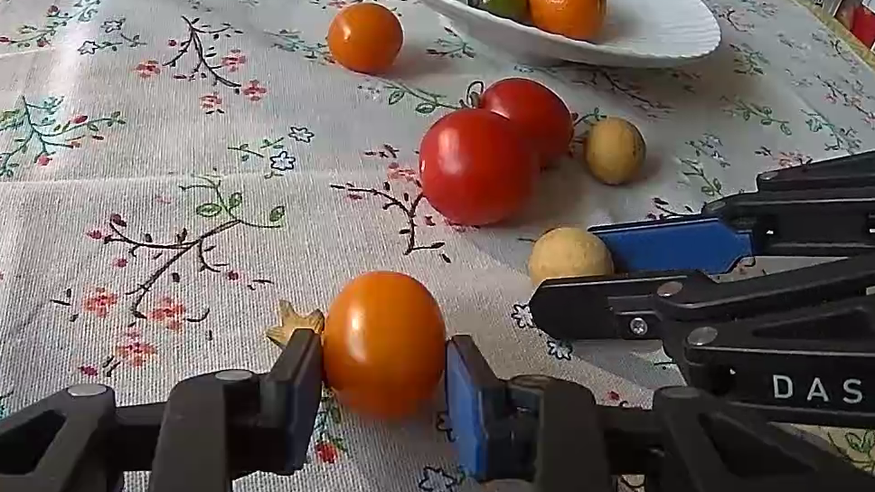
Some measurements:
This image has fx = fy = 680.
Depth of the tan round fruit seen at 615,143 from the viewer?

240 millimetres.

Depth of the red tomato seen at 479,164 from the viewer?

207 millimetres.

Width of the red tomato seen at 479,164 greater than 70 millimetres? Reply YES or NO.

NO.

